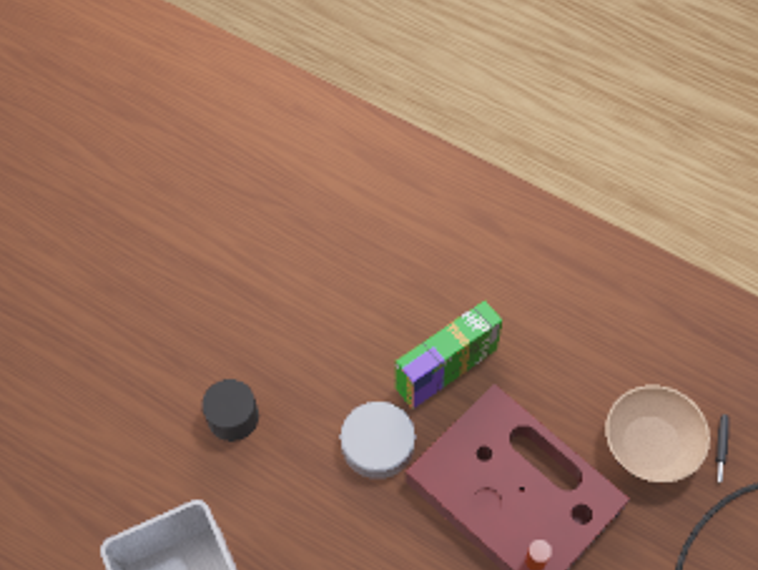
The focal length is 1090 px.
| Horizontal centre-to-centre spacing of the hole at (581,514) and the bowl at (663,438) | 3.6 inches |
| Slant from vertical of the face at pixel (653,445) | 90 degrees |
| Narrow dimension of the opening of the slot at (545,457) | 1.0 inches |
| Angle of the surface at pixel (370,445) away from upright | 90 degrees |
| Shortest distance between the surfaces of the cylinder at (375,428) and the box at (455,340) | 0.5 inches |
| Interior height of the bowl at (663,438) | 0.9 inches |
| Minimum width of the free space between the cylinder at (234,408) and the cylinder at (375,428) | 2.8 inches |
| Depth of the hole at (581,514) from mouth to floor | 0.7 inches |
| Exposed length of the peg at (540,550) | 1.2 inches |
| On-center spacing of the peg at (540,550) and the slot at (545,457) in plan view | 3.3 inches |
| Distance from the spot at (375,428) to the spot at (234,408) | 4.5 inches |
